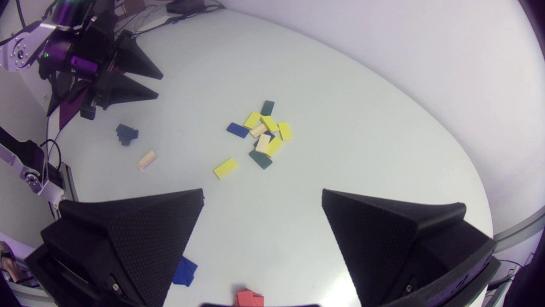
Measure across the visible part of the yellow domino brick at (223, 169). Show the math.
True span ≈ 4.2 cm
Endpoints: (216, 175), (235, 161)
Apparent span = √((235 − 216)² + (175 − 161)²) = 24 px
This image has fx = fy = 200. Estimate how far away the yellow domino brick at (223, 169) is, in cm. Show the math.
Distance = focal length × true span / apparent span = 200 × 4.2 / 24 = 35.0 cm
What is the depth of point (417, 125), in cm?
43.0
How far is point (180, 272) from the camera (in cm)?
22.9
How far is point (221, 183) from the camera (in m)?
0.332
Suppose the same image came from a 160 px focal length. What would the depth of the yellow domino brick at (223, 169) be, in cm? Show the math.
Distance = focal length × true span / apparent span = 160 × 4.2 / 24 = 28.0 cm
